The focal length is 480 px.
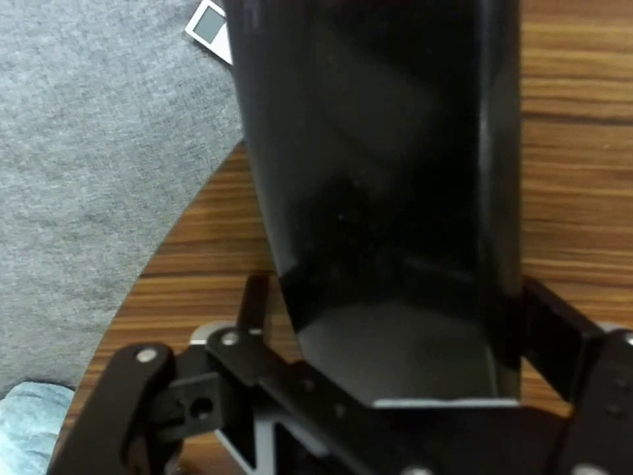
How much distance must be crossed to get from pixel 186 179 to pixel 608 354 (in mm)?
585

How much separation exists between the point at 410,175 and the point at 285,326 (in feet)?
0.266

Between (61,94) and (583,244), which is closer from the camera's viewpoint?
(583,244)

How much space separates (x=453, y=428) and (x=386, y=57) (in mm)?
75

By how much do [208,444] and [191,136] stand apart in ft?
1.537

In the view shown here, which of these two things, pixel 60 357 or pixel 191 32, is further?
pixel 60 357

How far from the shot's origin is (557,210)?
5.93 inches

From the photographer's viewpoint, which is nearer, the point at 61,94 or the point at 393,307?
the point at 393,307

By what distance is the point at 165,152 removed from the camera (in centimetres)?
61.9

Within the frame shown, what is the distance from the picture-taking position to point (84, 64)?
57.7cm

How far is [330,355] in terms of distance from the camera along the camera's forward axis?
0.146 meters

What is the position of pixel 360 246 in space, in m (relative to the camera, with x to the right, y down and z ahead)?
(0.011, 0.002, 0.126)

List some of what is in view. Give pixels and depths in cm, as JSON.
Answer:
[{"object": "black eyeglass case", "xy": [374, 164], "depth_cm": 11.4}]

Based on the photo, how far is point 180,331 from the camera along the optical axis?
18.0cm

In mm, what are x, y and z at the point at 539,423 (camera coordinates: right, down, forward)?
(42, 35, 92)

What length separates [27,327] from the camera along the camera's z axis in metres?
0.767

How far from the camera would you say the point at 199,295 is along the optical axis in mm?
172

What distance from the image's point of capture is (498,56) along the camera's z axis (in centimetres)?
9.9
